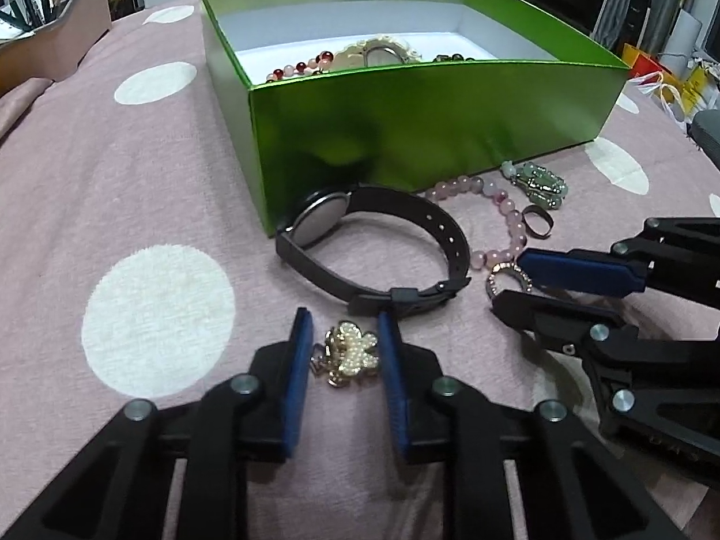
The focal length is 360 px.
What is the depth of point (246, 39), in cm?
26.4
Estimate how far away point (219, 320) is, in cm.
12.9
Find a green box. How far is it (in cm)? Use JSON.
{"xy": [412, 127], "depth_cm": 13.9}
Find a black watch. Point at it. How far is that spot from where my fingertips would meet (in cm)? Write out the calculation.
Where the fingertips would meet: at (342, 320), depth ≈ 13.1 cm
Black watch: at (322, 210), depth ≈ 13.4 cm
Forward = object depth - fingertip depth = 13.4 - 13.1 = 0.3 cm
Right of the fingertips ≈ -0.8 cm
Down from the fingertips ≈ -4.2 cm
Distance = √(forward² + right² + down²) = √(0.3² + (-0.8)² + (-4.2)²) = 4.3 cm
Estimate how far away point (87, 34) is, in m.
0.29
